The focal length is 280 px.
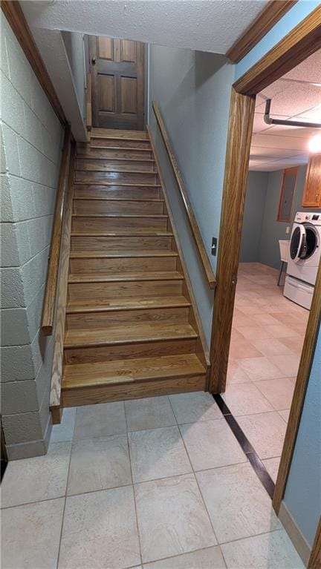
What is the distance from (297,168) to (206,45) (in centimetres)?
440

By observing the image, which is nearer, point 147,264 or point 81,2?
point 81,2

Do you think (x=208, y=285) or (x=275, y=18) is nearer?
(x=275, y=18)

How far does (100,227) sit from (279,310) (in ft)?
8.28

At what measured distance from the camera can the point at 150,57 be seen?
410 centimetres

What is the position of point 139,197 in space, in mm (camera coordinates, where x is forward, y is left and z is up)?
(3250, 248, 1017)

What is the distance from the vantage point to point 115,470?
1445mm

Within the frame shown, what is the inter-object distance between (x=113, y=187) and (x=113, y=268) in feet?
3.74

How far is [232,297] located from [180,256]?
869mm

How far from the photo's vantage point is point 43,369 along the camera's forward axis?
5.14 feet

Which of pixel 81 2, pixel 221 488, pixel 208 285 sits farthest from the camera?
pixel 208 285

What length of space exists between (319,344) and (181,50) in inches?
113

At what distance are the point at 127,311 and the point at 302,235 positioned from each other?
2774mm

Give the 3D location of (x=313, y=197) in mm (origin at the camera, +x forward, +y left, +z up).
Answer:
(4105, -2267, 1284)

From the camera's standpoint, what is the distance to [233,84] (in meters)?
1.53

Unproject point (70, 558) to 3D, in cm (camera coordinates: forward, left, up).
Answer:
(109, 35, -108)

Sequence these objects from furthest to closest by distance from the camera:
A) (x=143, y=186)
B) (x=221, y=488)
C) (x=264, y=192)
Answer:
(x=264, y=192) > (x=143, y=186) > (x=221, y=488)

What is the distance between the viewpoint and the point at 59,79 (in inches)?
68.4

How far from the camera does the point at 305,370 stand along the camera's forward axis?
105cm

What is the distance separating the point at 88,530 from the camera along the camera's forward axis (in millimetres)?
1184

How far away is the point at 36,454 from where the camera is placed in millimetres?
1510

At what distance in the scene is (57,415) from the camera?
1713 millimetres

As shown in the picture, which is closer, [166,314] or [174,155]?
[166,314]
